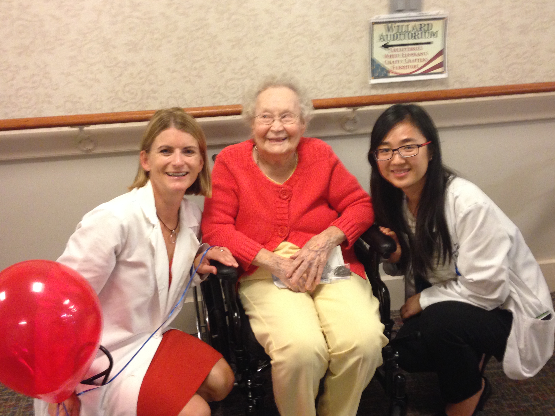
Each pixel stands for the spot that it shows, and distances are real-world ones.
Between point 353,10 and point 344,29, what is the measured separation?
0.09 m

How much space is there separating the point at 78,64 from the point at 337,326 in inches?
57.8

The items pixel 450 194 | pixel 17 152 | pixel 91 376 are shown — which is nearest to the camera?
pixel 91 376

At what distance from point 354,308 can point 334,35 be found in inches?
47.1

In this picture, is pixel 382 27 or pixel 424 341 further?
pixel 382 27

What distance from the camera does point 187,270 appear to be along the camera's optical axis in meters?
1.38

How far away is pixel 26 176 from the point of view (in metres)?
1.78

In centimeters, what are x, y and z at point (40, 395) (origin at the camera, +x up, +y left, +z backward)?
(-42, 53, -91)

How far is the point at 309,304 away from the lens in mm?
1405

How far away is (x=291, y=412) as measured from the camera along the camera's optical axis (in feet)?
4.19

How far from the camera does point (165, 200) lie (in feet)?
4.45

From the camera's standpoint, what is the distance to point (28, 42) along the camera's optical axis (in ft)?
5.39

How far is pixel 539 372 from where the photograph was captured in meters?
1.73

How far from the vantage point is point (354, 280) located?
4.86 ft

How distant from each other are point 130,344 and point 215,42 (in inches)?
49.1

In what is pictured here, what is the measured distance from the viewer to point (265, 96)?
1.53 metres

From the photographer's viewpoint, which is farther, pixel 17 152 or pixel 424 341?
pixel 17 152

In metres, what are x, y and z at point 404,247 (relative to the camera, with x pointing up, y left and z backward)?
(-0.15, -0.48, -1.53)

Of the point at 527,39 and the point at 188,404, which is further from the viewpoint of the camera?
the point at 527,39

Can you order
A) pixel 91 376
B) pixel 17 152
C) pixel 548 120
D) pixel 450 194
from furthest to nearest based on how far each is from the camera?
pixel 548 120 → pixel 17 152 → pixel 450 194 → pixel 91 376

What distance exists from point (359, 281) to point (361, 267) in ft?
0.30

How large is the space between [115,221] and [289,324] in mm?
622

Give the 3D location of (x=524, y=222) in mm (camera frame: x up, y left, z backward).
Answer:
(-81, -1365, -2234)
